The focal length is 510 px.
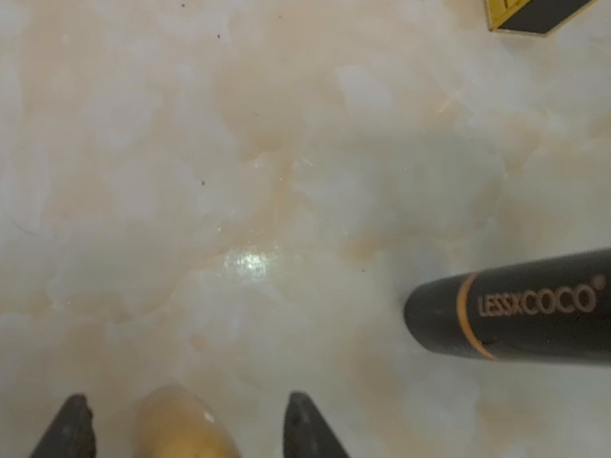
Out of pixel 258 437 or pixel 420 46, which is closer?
pixel 258 437

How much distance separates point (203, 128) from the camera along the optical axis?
0.16 m

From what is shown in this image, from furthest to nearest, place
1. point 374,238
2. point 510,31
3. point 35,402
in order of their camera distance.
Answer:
point 510,31, point 374,238, point 35,402

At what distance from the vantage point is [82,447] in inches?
3.33

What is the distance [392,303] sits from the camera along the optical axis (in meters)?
0.17

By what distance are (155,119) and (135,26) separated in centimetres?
3.2

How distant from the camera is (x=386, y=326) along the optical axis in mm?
167

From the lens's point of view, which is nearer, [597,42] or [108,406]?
[108,406]

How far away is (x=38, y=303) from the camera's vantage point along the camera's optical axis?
13.6cm

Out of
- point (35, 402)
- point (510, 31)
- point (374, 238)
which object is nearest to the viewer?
point (35, 402)

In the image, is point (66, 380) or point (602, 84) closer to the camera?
point (66, 380)

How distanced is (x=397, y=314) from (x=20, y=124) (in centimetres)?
12.7

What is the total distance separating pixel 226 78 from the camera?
0.16 metres

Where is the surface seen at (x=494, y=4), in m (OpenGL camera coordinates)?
(0.068, 0.079, -0.197)

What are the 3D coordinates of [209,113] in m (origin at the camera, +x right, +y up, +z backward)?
(-0.032, 0.035, -0.160)

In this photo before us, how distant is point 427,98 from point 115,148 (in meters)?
0.11

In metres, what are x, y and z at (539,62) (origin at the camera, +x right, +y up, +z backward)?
(0.083, 0.059, -0.203)

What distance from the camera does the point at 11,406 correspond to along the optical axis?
0.427ft

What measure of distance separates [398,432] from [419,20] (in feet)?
0.42

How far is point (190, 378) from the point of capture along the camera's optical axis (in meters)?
0.15

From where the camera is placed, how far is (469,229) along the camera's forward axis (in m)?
0.18

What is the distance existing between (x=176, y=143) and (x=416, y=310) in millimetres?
84

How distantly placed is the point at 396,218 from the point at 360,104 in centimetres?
3.7
